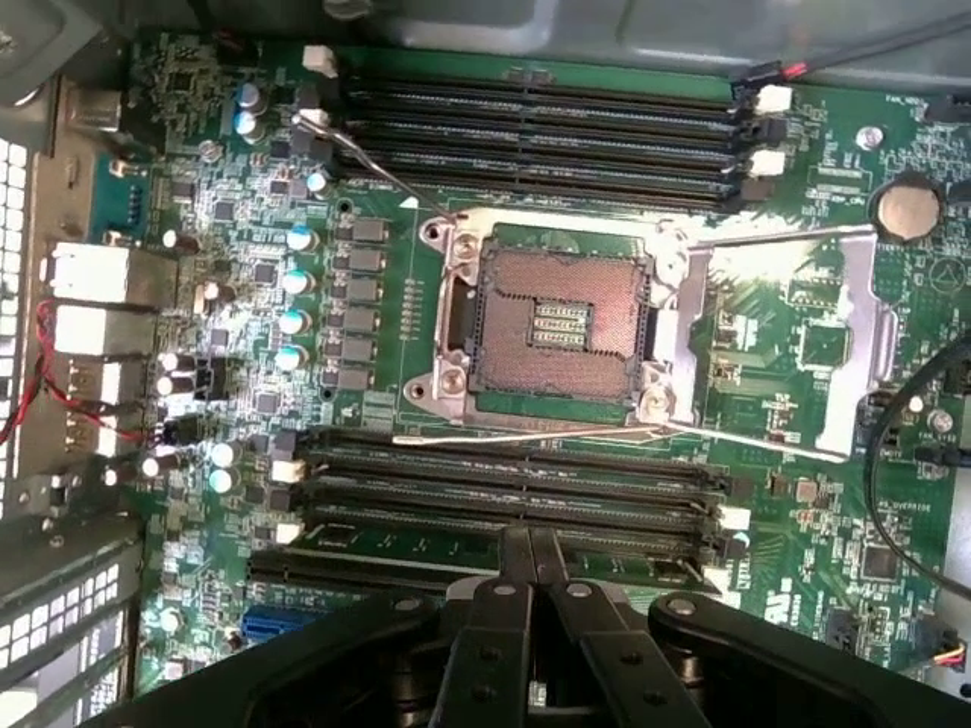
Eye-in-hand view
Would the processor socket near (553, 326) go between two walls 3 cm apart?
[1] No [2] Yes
[1]
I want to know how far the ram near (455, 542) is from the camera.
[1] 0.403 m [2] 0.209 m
[2]
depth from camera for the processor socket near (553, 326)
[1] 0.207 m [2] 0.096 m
[1]
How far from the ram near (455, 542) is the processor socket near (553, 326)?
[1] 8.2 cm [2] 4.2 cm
[1]
